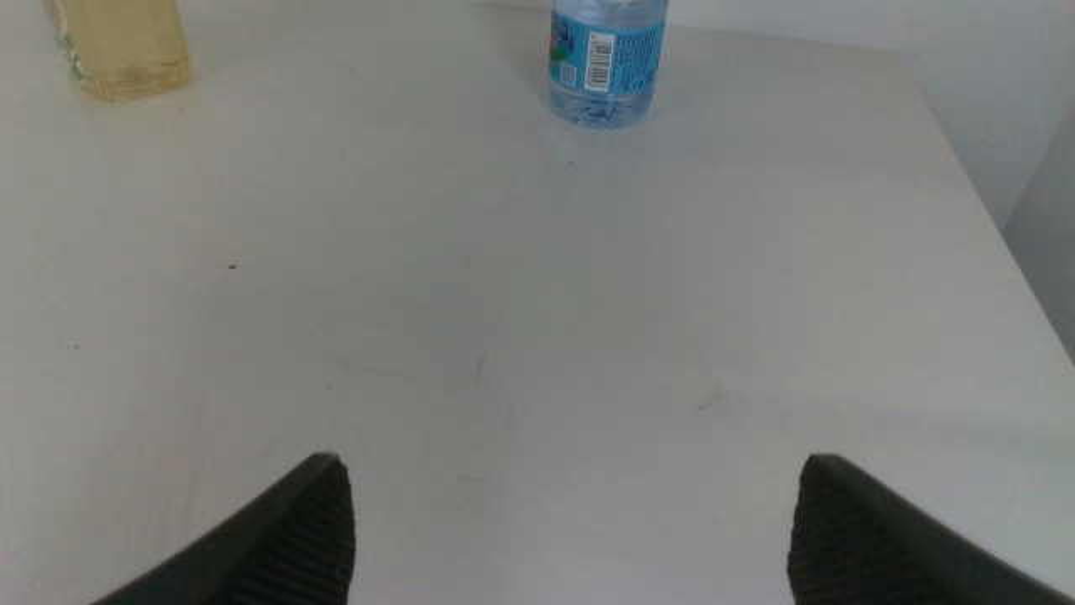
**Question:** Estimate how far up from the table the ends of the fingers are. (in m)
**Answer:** 0.125

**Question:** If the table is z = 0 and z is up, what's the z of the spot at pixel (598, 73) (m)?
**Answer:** 0.035

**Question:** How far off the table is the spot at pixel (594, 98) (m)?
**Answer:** 0.019

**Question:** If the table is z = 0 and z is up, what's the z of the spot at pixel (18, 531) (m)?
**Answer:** 0.000

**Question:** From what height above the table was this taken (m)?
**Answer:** 0.227

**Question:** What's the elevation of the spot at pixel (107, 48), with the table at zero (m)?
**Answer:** 0.032

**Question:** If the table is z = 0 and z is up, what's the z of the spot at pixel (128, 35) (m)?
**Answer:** 0.038

